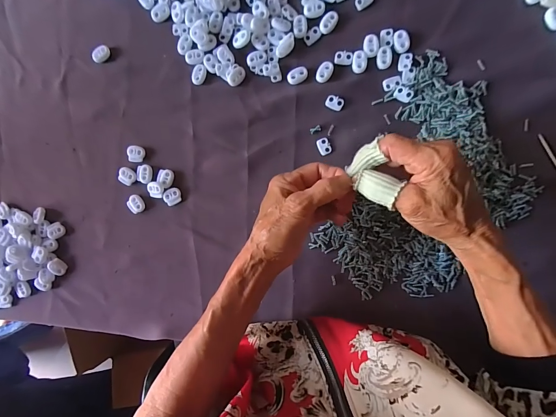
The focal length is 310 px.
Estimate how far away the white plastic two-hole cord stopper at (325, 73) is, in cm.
34.9
